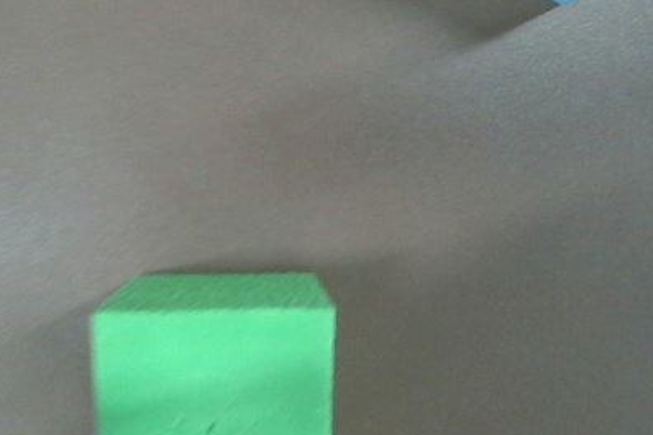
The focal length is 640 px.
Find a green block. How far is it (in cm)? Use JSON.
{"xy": [214, 409], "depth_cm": 16.0}
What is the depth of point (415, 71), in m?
0.209
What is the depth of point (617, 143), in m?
0.210
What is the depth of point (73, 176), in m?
0.214
